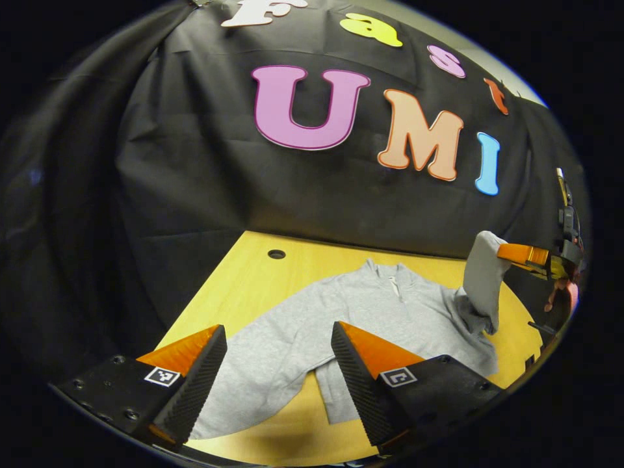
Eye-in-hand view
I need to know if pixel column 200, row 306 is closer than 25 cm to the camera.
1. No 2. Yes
1. No
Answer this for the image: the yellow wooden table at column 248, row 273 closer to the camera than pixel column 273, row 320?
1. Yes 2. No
2. No
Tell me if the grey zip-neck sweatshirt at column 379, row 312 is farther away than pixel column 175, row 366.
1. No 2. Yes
2. Yes
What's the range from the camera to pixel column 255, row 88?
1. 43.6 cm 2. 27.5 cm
1. 43.6 cm
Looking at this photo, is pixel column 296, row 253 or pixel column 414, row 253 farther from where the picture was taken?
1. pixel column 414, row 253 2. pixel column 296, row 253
1. pixel column 414, row 253
